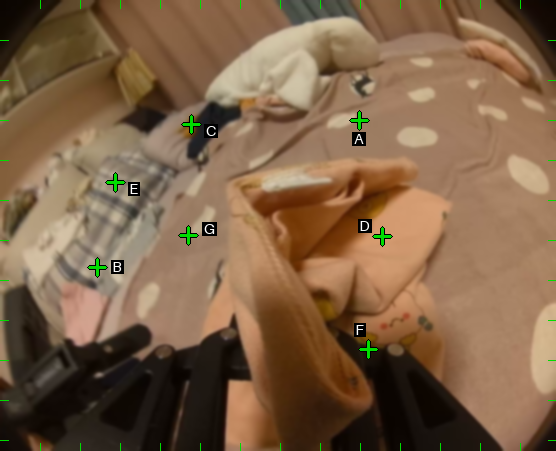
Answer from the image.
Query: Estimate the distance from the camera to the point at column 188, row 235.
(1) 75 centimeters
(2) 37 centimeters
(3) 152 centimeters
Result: (2)
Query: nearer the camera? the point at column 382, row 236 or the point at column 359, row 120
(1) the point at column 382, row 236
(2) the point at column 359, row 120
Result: (1)
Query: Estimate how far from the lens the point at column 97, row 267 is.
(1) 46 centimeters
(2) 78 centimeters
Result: (1)
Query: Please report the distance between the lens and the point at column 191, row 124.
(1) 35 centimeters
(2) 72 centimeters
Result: (2)
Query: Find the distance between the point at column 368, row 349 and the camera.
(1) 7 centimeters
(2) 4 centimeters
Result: (1)
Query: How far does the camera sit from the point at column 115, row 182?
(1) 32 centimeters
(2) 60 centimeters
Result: (2)
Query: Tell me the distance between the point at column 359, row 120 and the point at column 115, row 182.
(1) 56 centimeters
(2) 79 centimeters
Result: (2)
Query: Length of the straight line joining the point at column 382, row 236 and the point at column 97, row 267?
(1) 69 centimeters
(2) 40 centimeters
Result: (1)
